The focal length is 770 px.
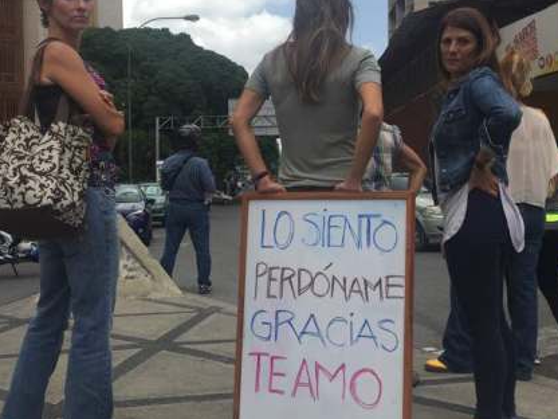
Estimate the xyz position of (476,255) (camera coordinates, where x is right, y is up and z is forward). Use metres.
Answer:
(0.79, -0.18, 3.13)

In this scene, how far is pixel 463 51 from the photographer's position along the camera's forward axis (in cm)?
330

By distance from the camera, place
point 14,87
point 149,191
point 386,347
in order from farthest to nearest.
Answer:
point 14,87 → point 149,191 → point 386,347

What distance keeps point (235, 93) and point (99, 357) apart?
52.9 meters

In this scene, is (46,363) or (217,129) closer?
(46,363)

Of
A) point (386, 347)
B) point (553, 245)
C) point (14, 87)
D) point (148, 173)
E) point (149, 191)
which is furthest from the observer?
point (148, 173)

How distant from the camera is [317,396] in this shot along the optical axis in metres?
2.90

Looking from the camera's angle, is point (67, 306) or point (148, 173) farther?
point (148, 173)

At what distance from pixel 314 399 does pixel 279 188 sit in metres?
0.81

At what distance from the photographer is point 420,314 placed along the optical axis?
7.01 m

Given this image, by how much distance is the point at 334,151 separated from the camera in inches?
128

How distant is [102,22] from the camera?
257 feet

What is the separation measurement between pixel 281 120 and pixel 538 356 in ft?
9.29

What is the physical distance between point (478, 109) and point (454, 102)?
0.51 feet

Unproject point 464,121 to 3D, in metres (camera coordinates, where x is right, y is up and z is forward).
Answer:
(0.76, 0.36, 3.19)

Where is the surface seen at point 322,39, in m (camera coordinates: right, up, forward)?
(0.18, 0.69, 3.12)

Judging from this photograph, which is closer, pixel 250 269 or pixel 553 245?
pixel 250 269

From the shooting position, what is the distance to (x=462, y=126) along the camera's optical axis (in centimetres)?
320

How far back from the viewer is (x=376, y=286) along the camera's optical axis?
9.33 feet

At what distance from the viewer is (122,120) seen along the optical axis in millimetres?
2971

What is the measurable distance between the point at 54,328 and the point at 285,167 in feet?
3.85

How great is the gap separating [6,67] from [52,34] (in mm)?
42616

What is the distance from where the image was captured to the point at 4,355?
16.4 feet
